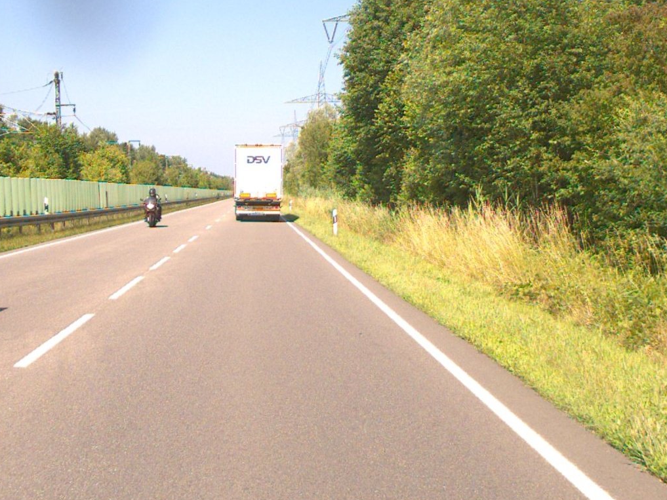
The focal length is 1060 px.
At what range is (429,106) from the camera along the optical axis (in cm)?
3249

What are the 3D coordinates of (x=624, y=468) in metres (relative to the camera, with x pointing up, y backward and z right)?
(-1.17, -6.17, 1.64)

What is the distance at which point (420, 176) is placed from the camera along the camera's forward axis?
37.0 m

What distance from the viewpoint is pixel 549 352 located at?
980 centimetres

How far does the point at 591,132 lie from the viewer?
25480 mm

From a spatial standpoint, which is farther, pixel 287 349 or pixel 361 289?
pixel 361 289

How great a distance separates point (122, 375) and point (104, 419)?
1.70 metres

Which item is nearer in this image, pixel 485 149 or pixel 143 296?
pixel 143 296

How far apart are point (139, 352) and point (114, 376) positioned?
1.30 meters

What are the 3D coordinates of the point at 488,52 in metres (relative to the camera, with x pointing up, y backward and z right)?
(4.79, -27.02, 3.94)

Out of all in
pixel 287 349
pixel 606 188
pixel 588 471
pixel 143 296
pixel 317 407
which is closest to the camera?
pixel 588 471

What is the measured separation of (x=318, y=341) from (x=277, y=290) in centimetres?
572

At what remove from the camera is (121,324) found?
12.3 metres

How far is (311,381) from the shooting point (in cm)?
875

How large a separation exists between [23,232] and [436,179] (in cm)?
1383

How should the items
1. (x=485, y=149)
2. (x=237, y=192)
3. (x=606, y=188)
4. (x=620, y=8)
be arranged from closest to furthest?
(x=606, y=188) → (x=620, y=8) → (x=485, y=149) → (x=237, y=192)

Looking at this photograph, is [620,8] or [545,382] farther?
[620,8]

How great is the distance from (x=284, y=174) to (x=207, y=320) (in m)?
42.5

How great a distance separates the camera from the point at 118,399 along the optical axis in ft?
25.8

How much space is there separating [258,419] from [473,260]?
12.6 m

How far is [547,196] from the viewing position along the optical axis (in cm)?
2617

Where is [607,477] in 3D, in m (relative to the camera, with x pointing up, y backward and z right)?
(-1.20, -6.06, 1.52)

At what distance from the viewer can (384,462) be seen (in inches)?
244
